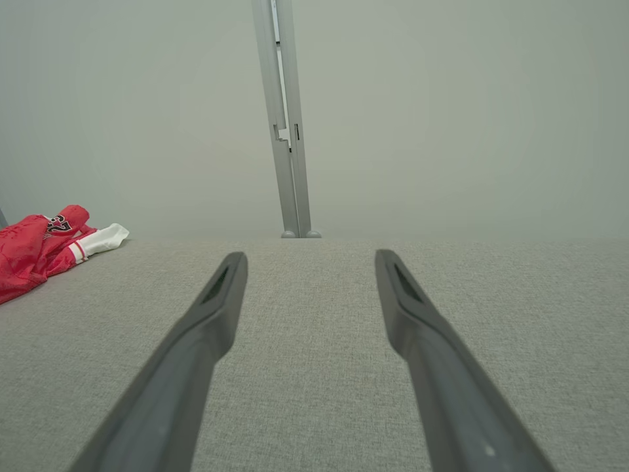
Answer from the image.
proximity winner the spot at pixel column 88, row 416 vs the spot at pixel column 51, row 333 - The spot at pixel column 88, row 416.
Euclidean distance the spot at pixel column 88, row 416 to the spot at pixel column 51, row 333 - 14.1 cm.
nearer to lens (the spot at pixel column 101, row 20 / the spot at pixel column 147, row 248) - The spot at pixel column 147, row 248.
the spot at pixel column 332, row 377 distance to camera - 25.4 cm.
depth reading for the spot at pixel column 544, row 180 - 67.7 cm.
